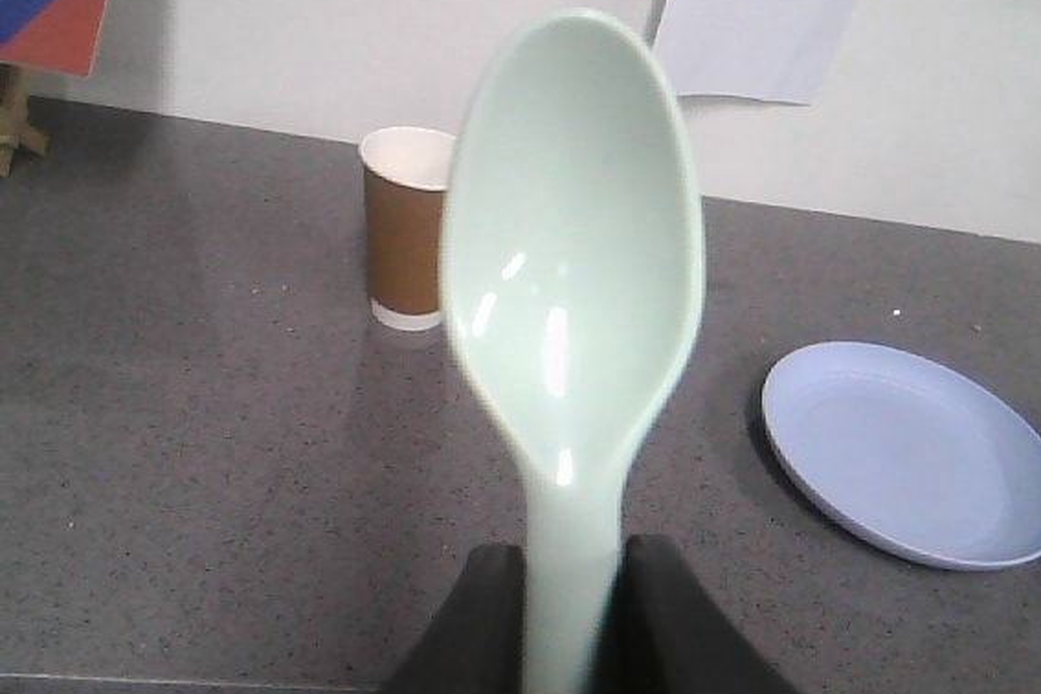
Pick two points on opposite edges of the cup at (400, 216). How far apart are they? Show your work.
Actual size ≈ 14.6 cm
Edge pixels: (392, 325), (408, 127)
Apparent size = √((408 - 392)² + (325 - 127)²) = 199 px
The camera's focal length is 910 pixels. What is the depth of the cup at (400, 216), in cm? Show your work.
Distance = focal length × actual size / apparent size = 910 × 14.6 / 199 = 66.8 cm
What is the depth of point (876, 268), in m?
0.915
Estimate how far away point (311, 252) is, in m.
0.749
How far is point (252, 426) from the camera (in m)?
0.586
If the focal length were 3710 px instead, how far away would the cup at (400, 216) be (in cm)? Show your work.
Distance = focal length × actual size / apparent size = 3710 × 14.6 / 199 = 272.2 cm
